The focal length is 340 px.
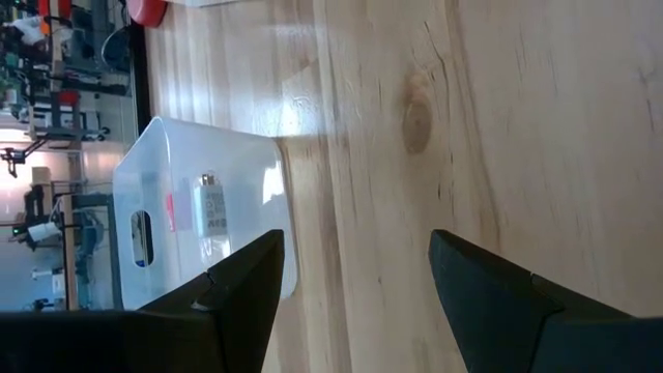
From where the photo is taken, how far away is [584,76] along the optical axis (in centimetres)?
11.0

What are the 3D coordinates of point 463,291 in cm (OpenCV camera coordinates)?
(3.3, 2.6, 8.4)

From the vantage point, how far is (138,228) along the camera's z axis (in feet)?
1.080

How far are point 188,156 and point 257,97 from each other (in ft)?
0.308

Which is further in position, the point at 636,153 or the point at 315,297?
the point at 315,297

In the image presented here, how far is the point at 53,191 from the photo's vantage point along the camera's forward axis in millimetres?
2967

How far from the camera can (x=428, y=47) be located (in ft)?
0.503

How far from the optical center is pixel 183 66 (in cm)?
40.0

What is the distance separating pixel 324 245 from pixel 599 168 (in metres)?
0.148

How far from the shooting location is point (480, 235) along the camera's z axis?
0.457ft

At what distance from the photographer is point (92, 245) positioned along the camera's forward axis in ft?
9.210

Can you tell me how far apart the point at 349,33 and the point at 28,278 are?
3.805 metres

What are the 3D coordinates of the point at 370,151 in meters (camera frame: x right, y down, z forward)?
(0.020, -0.020, 0.183)

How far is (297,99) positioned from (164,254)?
0.203 m

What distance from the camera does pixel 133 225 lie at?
1.083ft

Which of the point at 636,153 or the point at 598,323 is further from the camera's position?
the point at 636,153

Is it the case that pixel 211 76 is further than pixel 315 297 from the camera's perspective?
Yes

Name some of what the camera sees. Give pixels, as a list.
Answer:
- clear bin (198, 211)
